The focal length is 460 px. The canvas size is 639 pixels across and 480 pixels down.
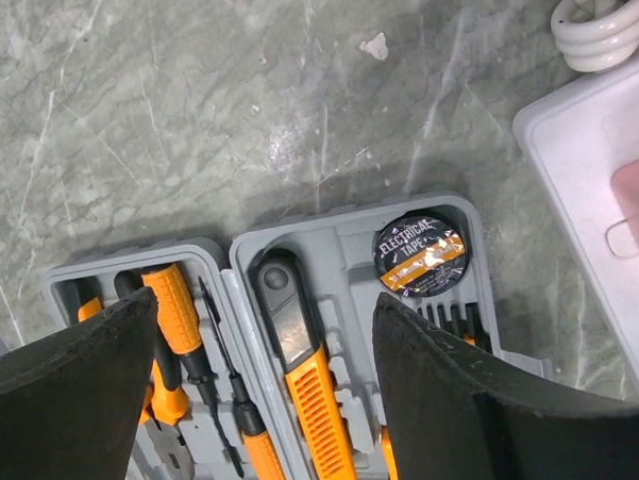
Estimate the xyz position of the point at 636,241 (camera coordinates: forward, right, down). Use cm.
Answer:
(18.8, 12.3, 0.0)

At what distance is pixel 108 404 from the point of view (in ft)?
0.34

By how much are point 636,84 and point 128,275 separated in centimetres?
24.9

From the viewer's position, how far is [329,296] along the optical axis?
0.820 ft

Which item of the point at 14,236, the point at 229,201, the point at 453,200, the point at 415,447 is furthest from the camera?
the point at 14,236

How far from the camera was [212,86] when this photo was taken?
0.23m

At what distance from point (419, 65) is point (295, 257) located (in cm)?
10.8

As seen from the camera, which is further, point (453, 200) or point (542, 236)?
point (542, 236)

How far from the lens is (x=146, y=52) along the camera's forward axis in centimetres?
22.4

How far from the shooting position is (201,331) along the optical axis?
26.2 centimetres

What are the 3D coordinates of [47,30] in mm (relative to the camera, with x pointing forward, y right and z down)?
(228, -142, -109)

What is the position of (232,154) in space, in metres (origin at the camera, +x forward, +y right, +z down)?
(0.237, -0.046, -0.044)

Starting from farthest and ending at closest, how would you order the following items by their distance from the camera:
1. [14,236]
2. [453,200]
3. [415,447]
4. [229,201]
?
[14,236]
[229,201]
[453,200]
[415,447]

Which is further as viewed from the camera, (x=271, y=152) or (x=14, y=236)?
(x=14, y=236)

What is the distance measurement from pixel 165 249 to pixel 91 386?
0.500 ft

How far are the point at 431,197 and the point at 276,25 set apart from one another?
4.14 inches

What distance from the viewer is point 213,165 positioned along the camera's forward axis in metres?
0.24

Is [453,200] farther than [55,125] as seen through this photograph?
No

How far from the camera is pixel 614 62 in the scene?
0.554 feet

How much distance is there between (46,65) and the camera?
23.5 cm

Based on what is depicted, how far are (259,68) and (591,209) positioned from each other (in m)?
0.15

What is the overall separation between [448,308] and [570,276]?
6.0 centimetres

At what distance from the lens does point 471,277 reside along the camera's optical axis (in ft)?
0.73
